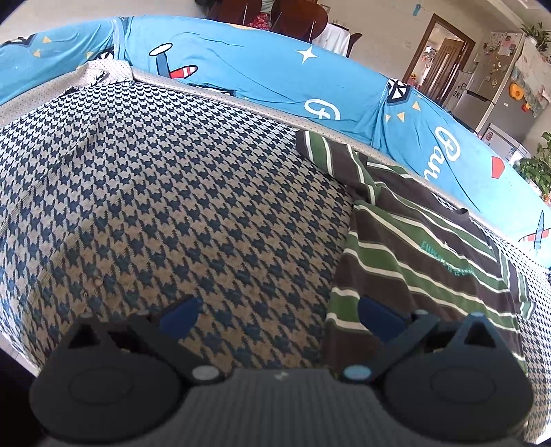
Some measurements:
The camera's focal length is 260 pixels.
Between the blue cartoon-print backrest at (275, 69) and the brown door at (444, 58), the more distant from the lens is the brown door.
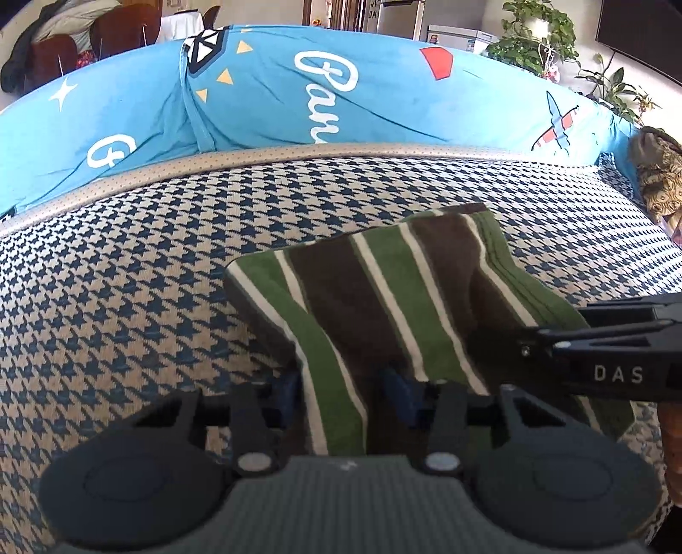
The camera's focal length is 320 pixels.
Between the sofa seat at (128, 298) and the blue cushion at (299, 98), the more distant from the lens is the blue cushion.
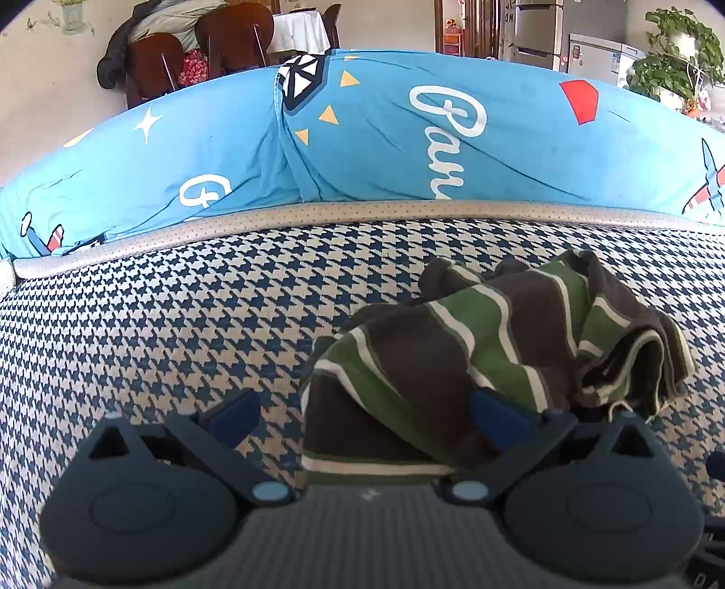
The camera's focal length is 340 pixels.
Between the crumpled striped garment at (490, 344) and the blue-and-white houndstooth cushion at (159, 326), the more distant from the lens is the blue-and-white houndstooth cushion.
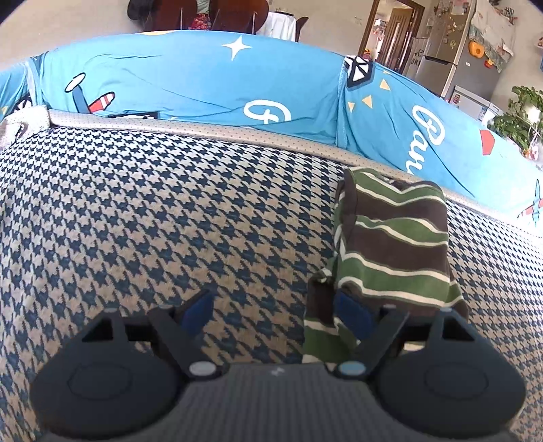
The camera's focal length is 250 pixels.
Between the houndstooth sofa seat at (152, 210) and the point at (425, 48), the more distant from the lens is the point at (425, 48).
